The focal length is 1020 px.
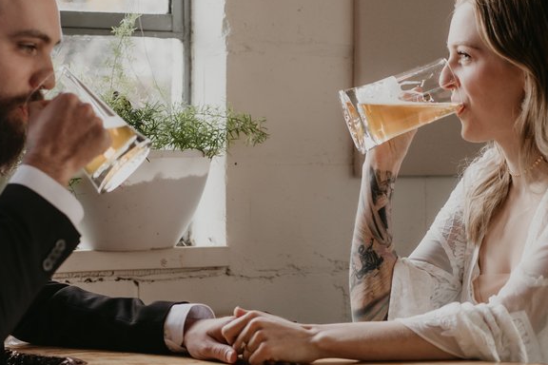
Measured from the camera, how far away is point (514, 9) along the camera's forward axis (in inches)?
80.6

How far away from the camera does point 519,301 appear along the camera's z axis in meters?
1.73

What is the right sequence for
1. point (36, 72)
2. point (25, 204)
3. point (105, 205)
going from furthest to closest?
point (105, 205) → point (36, 72) → point (25, 204)

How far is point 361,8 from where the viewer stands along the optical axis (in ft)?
8.45

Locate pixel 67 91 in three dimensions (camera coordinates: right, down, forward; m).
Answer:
(-0.31, -0.14, 1.52)

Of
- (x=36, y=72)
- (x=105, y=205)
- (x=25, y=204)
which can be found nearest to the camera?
(x=25, y=204)

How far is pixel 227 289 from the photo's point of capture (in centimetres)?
251

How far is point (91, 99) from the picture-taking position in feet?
4.97

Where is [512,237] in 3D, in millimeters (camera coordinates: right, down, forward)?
(491, 113, 2126)

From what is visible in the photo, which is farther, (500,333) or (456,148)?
(456,148)

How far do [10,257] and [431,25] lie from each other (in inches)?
62.3

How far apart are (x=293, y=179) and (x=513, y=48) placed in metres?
0.73

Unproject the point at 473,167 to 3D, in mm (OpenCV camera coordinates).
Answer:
(449, -33, 2325)

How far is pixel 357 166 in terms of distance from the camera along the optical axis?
260 cm

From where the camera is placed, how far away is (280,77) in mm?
2547

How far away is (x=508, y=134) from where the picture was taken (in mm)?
2116

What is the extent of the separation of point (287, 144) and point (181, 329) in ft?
3.01

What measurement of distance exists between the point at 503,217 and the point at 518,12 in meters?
0.44

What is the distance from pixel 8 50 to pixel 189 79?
1.11 metres

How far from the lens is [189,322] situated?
1745 mm

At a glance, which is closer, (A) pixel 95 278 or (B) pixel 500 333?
(B) pixel 500 333

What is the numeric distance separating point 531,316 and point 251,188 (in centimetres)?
97

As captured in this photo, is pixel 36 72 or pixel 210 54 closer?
pixel 36 72
